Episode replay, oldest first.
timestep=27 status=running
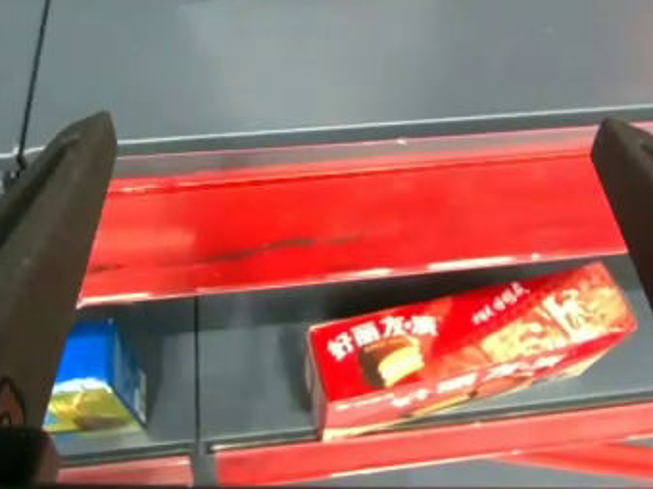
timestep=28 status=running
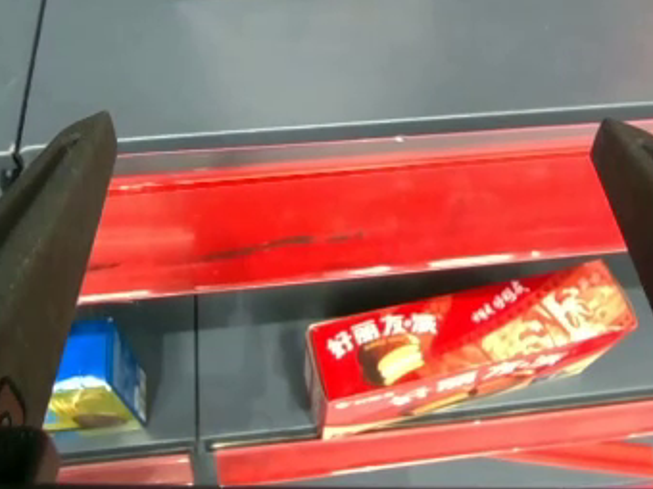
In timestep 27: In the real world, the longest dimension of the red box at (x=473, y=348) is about 24 cm.
